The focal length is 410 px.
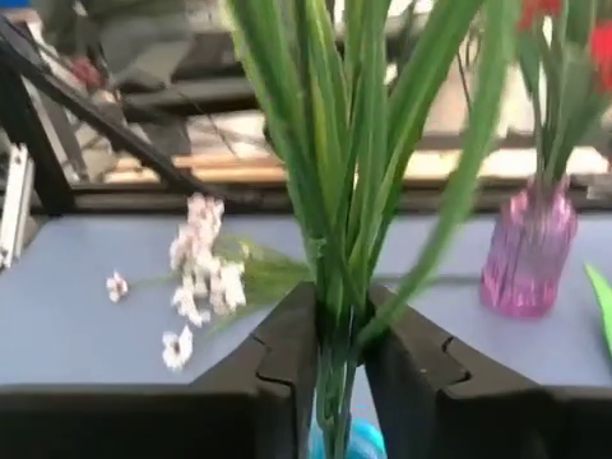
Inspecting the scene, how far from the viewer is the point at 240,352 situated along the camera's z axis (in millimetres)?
67

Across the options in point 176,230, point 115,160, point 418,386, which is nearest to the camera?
point 418,386

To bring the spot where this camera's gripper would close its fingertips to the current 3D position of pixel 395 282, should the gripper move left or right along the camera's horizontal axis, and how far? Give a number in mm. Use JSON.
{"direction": "right", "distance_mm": 83}

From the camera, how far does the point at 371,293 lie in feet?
0.313

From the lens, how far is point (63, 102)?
47.9 cm

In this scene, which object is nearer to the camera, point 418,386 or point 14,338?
point 418,386

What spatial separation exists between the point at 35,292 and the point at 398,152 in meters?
0.493

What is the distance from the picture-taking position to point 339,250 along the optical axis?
9.3 centimetres

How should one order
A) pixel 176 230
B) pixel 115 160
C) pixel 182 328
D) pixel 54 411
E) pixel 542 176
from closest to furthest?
1. pixel 54 411
2. pixel 542 176
3. pixel 182 328
4. pixel 176 230
5. pixel 115 160

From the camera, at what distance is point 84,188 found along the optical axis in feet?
1.993

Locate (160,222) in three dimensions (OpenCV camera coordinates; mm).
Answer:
(-196, -9, 548)

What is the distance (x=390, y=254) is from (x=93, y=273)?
1.118 feet

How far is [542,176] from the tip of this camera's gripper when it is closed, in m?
0.275

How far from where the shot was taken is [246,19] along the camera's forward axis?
0.074 meters

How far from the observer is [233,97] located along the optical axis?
0.817 m

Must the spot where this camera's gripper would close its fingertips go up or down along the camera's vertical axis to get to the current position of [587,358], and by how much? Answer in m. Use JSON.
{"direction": "down", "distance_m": 0.086}

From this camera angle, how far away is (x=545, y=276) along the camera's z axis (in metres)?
0.346

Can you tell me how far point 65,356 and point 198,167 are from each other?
1.166ft

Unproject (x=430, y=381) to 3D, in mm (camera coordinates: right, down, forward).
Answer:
(18, 22, 60)

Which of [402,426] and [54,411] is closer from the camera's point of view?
[54,411]

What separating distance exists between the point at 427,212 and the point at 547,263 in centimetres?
18.6

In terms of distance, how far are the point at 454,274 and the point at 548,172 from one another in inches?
5.90

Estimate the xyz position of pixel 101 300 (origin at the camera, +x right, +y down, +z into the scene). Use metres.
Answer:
(-0.218, 0.075, 0.433)

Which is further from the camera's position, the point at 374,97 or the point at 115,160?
the point at 115,160

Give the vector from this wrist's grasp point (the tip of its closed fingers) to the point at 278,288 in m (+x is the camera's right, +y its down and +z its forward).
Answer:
(-0.037, 0.040, 0.302)

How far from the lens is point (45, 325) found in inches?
16.02

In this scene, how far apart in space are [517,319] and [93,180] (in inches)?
23.51
